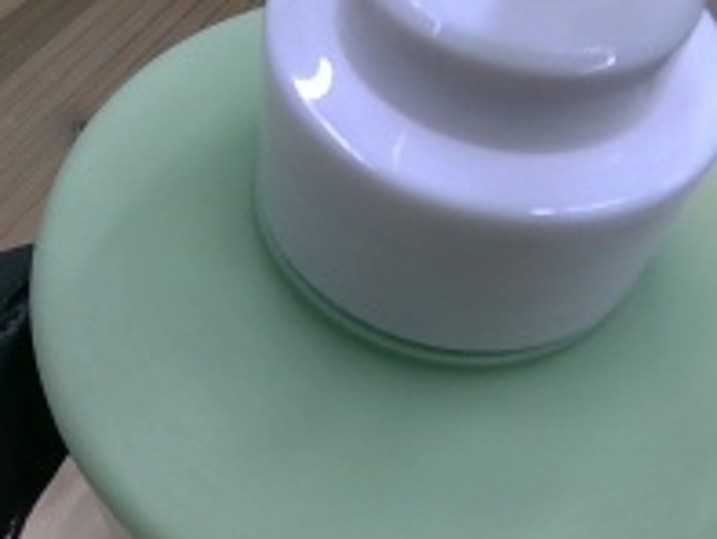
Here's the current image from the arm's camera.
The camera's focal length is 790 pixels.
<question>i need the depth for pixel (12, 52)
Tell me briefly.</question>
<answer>13.1 inches.</answer>
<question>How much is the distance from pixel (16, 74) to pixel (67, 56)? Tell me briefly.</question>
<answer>Best guess: 0.9 inches.</answer>
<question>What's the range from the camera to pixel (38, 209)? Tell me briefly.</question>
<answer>11.5 inches from the camera.</answer>
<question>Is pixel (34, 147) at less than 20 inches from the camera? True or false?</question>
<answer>True</answer>
